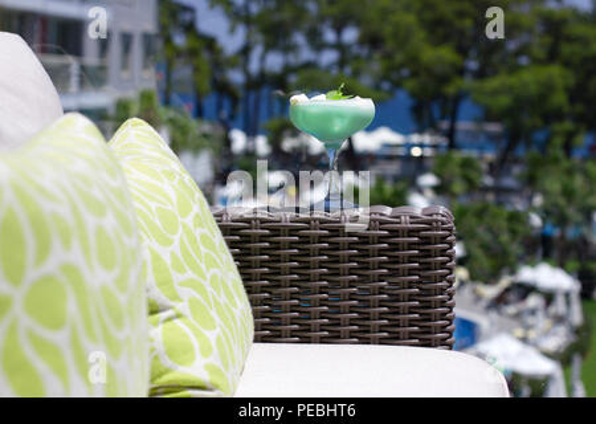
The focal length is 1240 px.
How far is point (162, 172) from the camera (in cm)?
158.6
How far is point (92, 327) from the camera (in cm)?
116.7
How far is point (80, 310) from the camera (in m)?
1.155
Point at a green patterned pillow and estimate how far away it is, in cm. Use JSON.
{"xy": [184, 273], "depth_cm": 148.5}
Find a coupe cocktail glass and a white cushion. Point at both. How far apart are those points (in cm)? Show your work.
Coupe cocktail glass: pixel (331, 133), depth ≈ 187.8 cm
White cushion: pixel (366, 372), depth ≈ 156.1 cm
Gap in the image plane ≈ 32.3 cm
Depth gap = 187.8 - 156.1 = 31.7 cm
Straight-line distance = √(gap in the image plane² + depth gap²) = √(32.3² + 31.7²) = 45.3 cm
